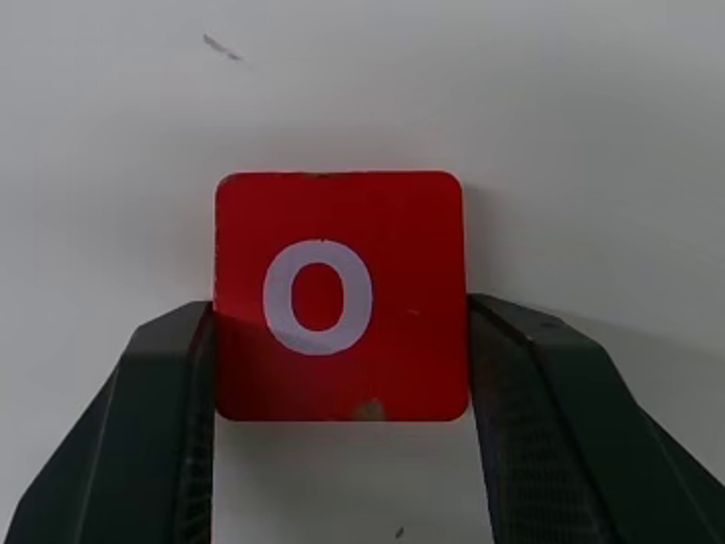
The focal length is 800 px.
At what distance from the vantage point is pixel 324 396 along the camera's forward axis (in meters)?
0.096

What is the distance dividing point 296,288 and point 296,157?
0.026 m

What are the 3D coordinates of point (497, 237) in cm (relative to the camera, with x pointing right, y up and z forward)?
(1.8, 0.5, 11.4)

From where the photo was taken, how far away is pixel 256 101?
0.113 metres

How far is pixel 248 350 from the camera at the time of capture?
9.5 cm

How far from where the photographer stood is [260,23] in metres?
0.113

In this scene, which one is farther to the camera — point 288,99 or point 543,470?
point 288,99

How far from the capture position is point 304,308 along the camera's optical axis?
9.6 centimetres

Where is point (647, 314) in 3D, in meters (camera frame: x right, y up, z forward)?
(0.038, -0.006, 0.113)

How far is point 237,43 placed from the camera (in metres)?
0.113

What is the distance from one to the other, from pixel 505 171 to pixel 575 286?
0.061ft

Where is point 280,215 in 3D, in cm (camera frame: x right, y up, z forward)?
(-1.0, 0.7, 9.6)

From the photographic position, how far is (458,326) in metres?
0.098

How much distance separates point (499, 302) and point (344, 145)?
1.26 inches

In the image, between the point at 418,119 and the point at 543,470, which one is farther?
the point at 418,119

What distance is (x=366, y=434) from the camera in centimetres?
11.0

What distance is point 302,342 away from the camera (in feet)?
0.314

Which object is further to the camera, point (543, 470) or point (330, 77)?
point (330, 77)

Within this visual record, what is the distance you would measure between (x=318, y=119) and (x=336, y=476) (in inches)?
1.96

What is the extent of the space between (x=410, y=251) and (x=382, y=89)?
29 millimetres
